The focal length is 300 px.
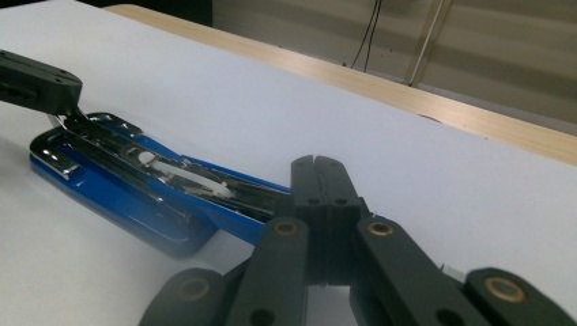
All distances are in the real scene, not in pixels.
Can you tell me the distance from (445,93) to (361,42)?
431 mm

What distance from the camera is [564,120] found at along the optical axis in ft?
3.76

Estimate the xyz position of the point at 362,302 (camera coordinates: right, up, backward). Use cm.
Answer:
(1.7, -3.2, -6.8)

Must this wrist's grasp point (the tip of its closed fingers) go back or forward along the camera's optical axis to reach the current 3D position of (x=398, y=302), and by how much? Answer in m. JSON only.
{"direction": "back", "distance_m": 0.064}

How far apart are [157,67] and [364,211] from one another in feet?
0.96

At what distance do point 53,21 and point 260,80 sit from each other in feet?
0.99

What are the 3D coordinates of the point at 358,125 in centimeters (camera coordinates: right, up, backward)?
(5.9, 3.1, -24.9)

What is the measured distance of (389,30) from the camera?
48.82 inches

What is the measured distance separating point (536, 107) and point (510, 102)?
3.50 inches

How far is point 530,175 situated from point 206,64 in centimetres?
30.4

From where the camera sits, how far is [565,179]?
0.21m

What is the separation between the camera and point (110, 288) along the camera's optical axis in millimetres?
134

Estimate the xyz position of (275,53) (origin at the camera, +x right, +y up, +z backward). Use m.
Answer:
(-0.017, 0.150, -0.406)

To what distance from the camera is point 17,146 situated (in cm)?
20.0

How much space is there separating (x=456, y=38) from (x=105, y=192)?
135.9 cm

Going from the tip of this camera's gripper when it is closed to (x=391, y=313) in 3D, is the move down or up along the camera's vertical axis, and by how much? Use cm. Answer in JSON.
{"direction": "down", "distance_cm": 1.9}

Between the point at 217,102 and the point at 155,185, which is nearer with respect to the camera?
the point at 155,185

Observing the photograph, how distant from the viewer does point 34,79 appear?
0.524 ft

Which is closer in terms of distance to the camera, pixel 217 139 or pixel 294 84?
pixel 217 139

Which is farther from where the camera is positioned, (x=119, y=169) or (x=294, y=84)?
(x=294, y=84)

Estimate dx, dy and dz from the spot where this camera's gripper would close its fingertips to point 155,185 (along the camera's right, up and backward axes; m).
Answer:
(-0.073, -0.005, -0.031)

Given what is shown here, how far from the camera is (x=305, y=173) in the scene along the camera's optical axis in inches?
3.78

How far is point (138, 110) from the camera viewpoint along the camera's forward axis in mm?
242

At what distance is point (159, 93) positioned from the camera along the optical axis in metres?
0.27

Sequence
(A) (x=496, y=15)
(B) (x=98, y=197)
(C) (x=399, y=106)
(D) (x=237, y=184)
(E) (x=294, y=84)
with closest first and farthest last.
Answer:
(D) (x=237, y=184) → (B) (x=98, y=197) → (E) (x=294, y=84) → (C) (x=399, y=106) → (A) (x=496, y=15)

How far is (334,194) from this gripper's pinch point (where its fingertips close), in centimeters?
3.1

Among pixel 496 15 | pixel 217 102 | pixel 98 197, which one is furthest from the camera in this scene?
pixel 496 15
